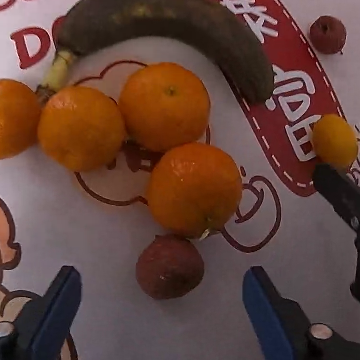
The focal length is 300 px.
Q1. Which is the more faraway one, the dark overripe banana located at (170, 23) or the dark red lychee located at (170, 267)?
A1. It's the dark overripe banana.

